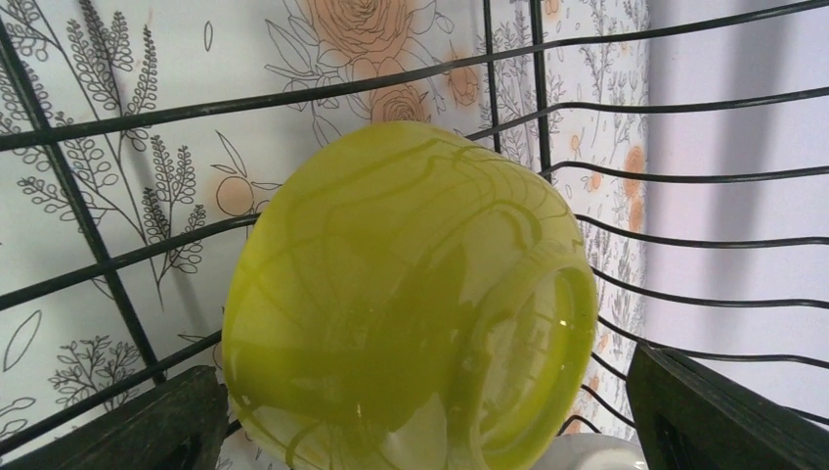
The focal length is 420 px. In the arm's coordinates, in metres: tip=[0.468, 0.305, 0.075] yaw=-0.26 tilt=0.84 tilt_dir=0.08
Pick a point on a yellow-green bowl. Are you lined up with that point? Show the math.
Yellow-green bowl: at (407, 337)
Where the gripper would land if lowered vertically: (424, 388)
Error right in the image ≈ -0.011 m
Error up in the image ≈ 0.019 m
Image right, in the arm's axes = (cos(yaw), sin(yaw)) = (cos(-0.26), sin(-0.26)) = (0.966, -0.257)
Image up, in the arm's axes = (-sin(yaw), cos(yaw)) = (0.257, 0.966)
Move = error right × image right + error up × image up = -0.011 × (0.966, -0.257) + 0.019 × (0.257, 0.966) = (-0.006, 0.021) m
Goal = tip + move = (0.468, 0.305) + (-0.006, 0.021) = (0.462, 0.326) m
Distance to move = √((-0.006)² + 0.021²) = 0.022 m
Lined up (within 0.02 m)? 0.022 ≥ 0.02, so no
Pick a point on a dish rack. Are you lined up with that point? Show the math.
Dish rack: at (47, 134)
Where the gripper would land if lowered vertically: (424, 388)
Error right in the image ≈ -0.054 m
Error up in the image ≈ 0.058 m
Image right, in the arm's axes = (cos(yaw), sin(yaw)) = (cos(-0.26), sin(-0.26)) = (0.966, -0.257)
Image up, in the arm's axes = (-sin(yaw), cos(yaw)) = (0.257, 0.966)
Move = error right × image right + error up × image up = -0.054 × (0.966, -0.257) + 0.058 × (0.257, 0.966) = (-0.037, 0.070) m
Goal = tip + move = (0.468, 0.305) + (-0.037, 0.070) = (0.431, 0.375) m
Distance to move = √((-0.037)² + 0.070²) = 0.079 m
Lined up (within 0.02 m)? 0.079 ≥ 0.02, so no
